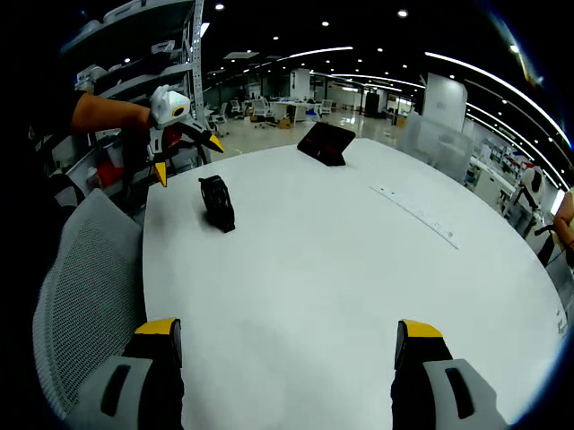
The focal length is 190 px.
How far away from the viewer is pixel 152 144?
27.2cm

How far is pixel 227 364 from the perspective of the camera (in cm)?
17.0

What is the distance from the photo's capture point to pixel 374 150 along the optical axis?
73.7 centimetres

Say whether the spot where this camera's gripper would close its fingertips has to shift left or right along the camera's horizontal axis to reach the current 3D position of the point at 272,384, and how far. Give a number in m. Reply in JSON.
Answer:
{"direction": "left", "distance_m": 0.023}

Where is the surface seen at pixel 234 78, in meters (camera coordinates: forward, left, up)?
(4.366, 1.703, 4.685)

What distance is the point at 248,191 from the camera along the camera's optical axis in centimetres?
45.5

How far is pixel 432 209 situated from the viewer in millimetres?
401

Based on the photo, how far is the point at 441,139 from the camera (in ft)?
2.44

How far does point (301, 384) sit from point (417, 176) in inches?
27.23

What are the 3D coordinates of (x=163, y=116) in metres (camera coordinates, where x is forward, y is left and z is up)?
(0.247, 0.232, 0.208)

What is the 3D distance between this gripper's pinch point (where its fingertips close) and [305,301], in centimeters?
12.0

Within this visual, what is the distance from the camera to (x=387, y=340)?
0.19m

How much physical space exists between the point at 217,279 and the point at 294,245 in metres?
0.14

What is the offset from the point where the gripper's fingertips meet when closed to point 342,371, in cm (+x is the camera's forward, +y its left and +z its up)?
(3.9, -5.6, -10.0)

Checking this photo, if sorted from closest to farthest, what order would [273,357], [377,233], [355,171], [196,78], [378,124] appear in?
[273,357], [377,233], [355,171], [196,78], [378,124]

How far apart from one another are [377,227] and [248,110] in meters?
5.19

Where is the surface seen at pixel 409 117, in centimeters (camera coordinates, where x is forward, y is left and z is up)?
(85.6, -74.7, 68.9)

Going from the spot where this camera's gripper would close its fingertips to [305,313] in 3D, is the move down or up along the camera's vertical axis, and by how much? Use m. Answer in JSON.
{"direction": "down", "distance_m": 0.047}

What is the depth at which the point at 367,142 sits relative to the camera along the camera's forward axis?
2.776ft

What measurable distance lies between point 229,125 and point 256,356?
5.04m

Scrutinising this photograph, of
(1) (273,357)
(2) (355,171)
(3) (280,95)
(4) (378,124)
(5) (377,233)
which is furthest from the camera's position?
(3) (280,95)

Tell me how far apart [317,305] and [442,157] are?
113.1 cm

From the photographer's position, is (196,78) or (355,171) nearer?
(355,171)

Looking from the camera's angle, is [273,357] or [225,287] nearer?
[273,357]

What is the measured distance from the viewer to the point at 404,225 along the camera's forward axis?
0.35 meters

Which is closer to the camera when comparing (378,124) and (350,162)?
(350,162)

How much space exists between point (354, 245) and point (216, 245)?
0.793 ft
